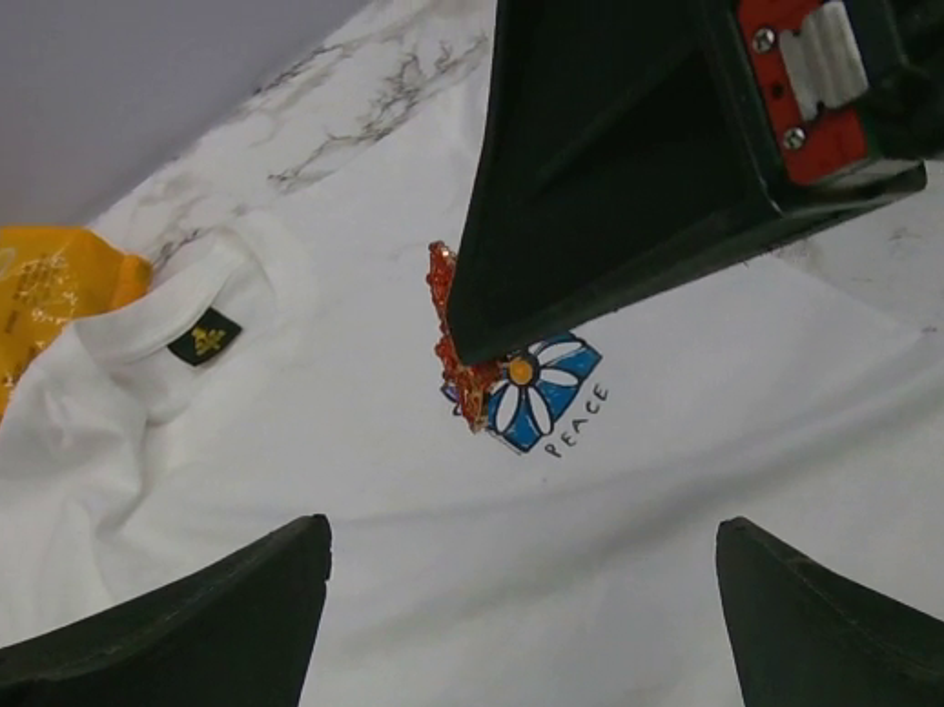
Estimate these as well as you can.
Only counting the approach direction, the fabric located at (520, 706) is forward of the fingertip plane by 4.0 centimeters.
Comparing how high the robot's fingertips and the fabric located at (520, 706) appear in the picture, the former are higher.
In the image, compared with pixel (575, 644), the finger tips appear higher.
